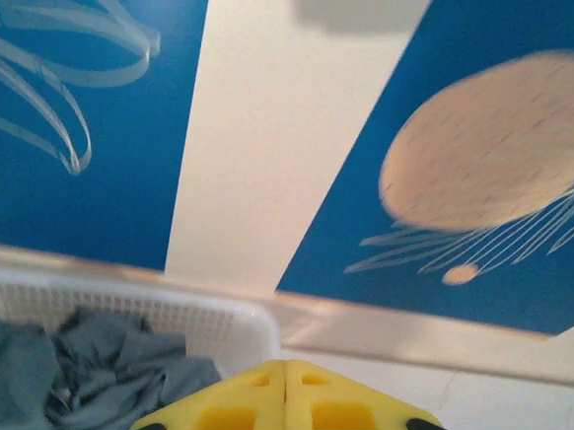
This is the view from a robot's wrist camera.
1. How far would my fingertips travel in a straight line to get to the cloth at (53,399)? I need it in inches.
Approx. 12.2in
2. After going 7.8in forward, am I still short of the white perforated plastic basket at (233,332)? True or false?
True
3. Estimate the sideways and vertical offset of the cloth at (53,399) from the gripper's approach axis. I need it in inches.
7.5in to the left, then 7.4in down
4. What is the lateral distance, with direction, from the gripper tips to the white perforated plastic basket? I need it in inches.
2.3in to the left
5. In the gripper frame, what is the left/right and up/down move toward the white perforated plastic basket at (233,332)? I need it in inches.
2.3in to the left, then 8.9in down
